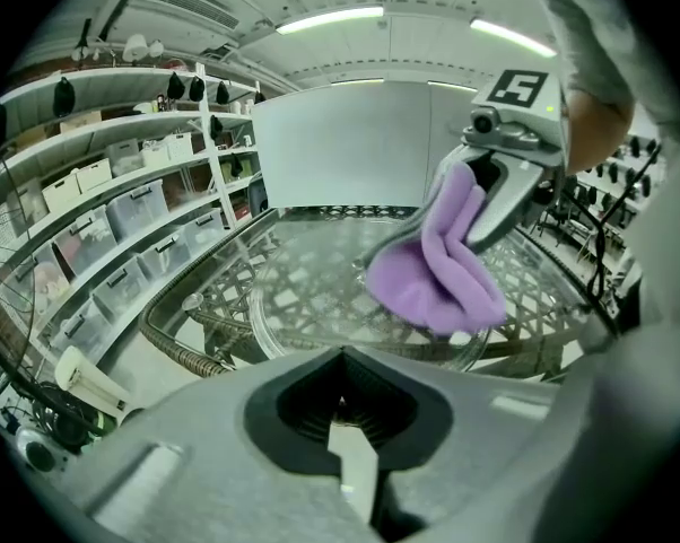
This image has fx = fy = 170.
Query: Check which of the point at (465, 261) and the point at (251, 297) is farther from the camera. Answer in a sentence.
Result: Out of the point at (465, 261) and the point at (251, 297), the one further from the camera is the point at (251, 297).
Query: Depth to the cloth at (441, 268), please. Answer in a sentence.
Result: From the look of it, the cloth at (441, 268) is 101 millimetres from the camera.
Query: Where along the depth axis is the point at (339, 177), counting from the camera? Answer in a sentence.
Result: From where the picture was taken, the point at (339, 177) is about 320 millimetres away.
